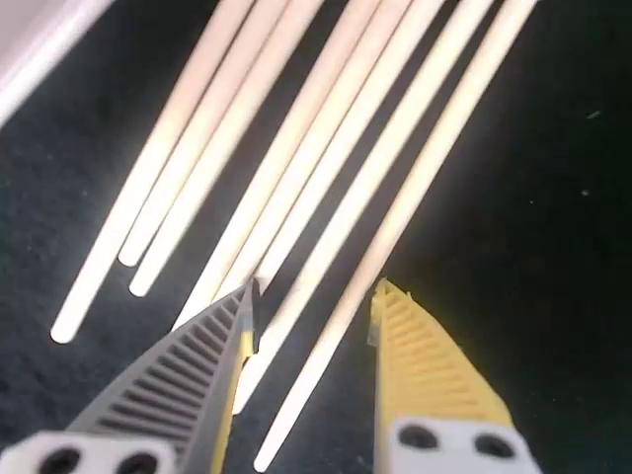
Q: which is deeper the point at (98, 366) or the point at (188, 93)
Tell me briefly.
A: The point at (98, 366).
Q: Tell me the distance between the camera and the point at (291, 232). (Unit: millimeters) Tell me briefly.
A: The depth is 123 millimetres.
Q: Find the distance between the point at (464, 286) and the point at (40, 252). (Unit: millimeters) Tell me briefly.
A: Looks like 120 millimetres.
